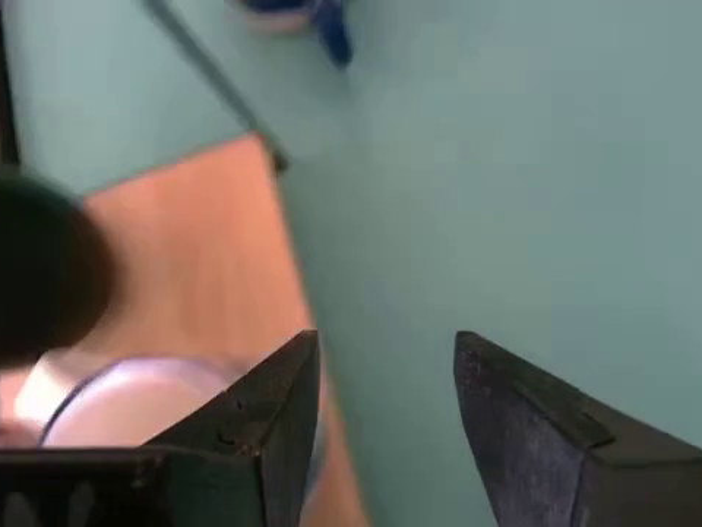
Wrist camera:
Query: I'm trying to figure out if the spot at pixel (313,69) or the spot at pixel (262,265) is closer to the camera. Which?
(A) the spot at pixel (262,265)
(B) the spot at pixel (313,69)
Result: (A)
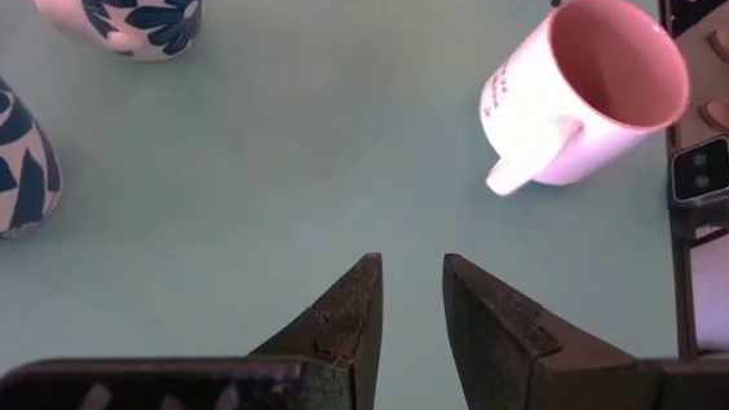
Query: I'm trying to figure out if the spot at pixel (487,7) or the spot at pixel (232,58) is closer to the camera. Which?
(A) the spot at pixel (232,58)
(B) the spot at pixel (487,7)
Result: (A)
